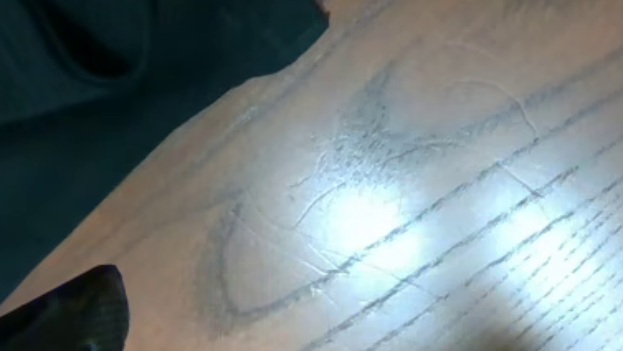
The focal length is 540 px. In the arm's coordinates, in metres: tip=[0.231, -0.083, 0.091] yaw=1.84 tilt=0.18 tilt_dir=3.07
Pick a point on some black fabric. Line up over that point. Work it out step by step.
Black fabric: pixel (65, 22)
Spot straight below the gripper: (369, 131)
Gap right in the image ≈ -0.102 m
Gap up in the image ≈ 0.041 m
Image right, in the arm's axes = (cos(yaw), sin(yaw)) = (cos(1.84), sin(1.84)) = (-0.266, 0.964)
Image up, in the arm's axes = (-sin(yaw), cos(yaw)) = (-0.964, -0.266)
Move = gap right * image right + gap up * image up = -0.102 * (-0.266, 0.964) + 0.041 * (-0.964, -0.266) = (-0.012, -0.109) m
New position = tip + move = (0.231, -0.083) + (-0.012, -0.109) = (0.219, -0.192) m
Length of the move = sqrt((-0.012)^2 + (-0.109)^2) = 0.110 m
Already lined up (within 0.02 m)? 0.110 >= 0.02, so no
